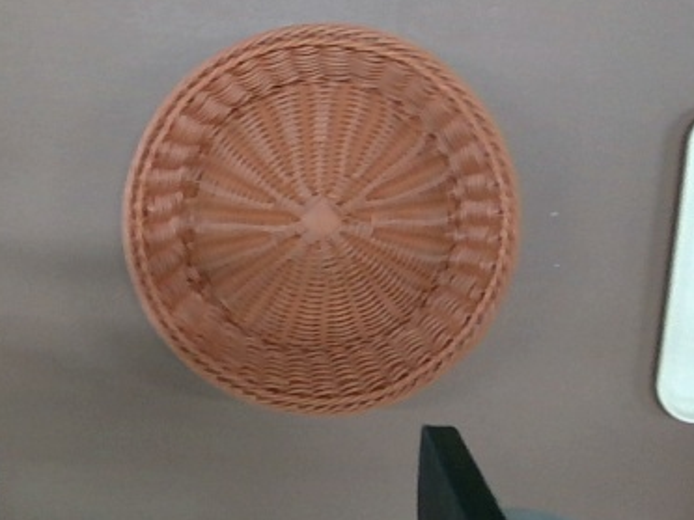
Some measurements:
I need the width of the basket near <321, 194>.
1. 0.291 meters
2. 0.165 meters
1
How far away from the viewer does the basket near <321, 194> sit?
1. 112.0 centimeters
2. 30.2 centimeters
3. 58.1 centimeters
3
